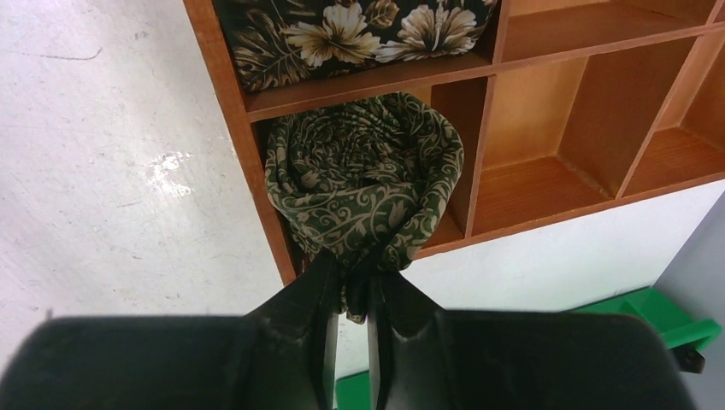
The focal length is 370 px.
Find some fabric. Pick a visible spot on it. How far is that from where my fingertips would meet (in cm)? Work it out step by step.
Where the fingertips would meet: at (352, 250), depth ~ 14.9 cm
Fabric: at (297, 40), depth ~ 10.4 cm
Forward = object depth - fingertip depth = 10.4 - 14.9 = -4.5 cm
Right of the fingertips ~ -1.4 cm
Down from the fingertips ~ -6.4 cm
Total distance = sqrt(forward**2 + right**2 + down**2) = sqrt((-4.5)**2 + (-1.4)**2 + (-6.4)**2) = 7.9 cm
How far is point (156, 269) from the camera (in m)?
0.205
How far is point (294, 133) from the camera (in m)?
0.133
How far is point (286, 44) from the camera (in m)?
0.104
